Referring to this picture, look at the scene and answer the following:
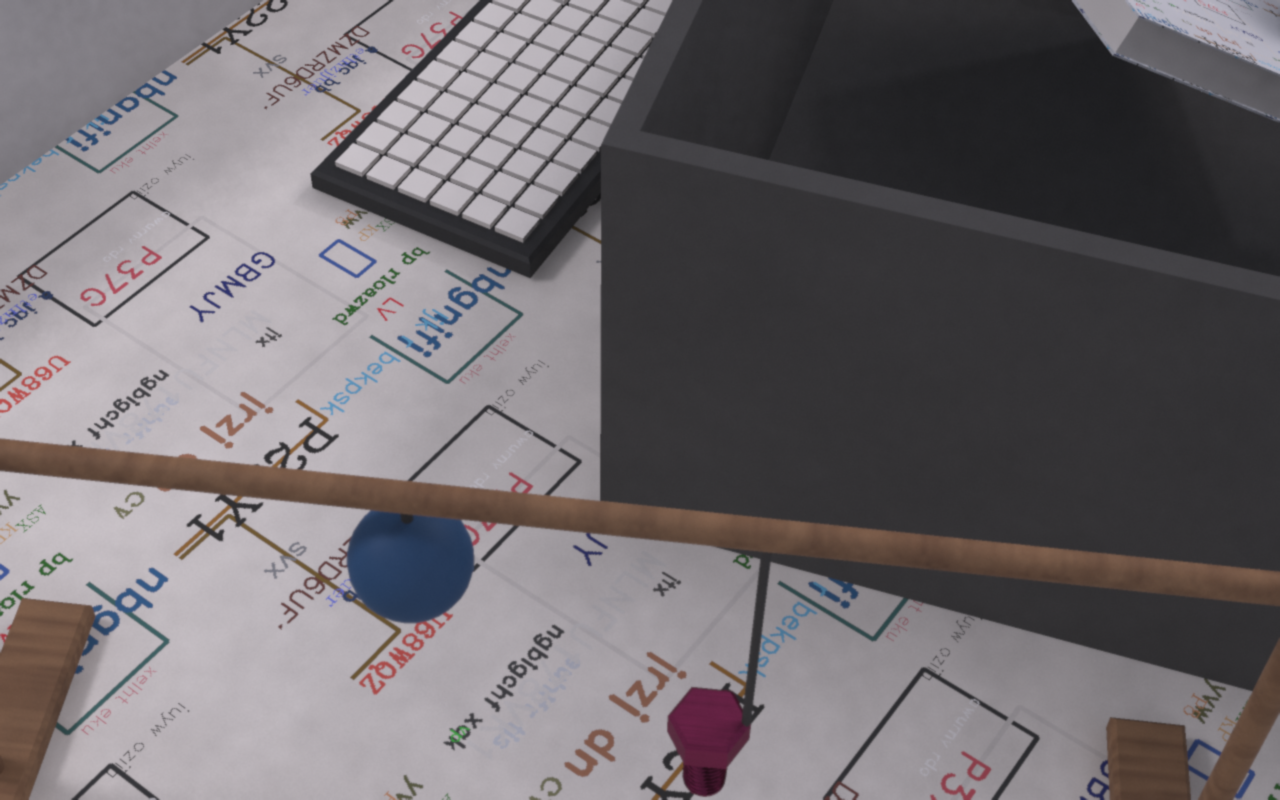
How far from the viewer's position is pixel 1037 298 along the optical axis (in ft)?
2.141

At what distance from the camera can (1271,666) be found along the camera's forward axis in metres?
0.576

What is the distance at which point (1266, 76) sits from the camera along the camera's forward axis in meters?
0.817

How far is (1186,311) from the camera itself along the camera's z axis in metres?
0.636

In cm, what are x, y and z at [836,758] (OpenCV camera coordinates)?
(7.9, 14.4, 75.5)

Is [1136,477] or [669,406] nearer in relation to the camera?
[1136,477]

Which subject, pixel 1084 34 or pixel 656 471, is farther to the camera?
pixel 1084 34

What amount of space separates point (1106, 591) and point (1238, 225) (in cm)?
28.0

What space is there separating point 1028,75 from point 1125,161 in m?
0.080

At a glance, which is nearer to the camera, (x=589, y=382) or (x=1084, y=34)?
(x=589, y=382)

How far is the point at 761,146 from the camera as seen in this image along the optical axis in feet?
3.096

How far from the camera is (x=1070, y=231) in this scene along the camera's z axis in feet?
2.095

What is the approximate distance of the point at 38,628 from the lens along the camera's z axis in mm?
774

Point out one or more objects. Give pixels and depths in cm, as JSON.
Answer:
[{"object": "ball", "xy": [409, 565], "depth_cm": 56.8}]

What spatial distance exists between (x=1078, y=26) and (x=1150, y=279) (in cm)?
46.3

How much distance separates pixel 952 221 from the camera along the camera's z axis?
25.22 inches

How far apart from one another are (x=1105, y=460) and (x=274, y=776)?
13.65 inches

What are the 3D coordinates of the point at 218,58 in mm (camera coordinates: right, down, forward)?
(-231, -187, 1029)
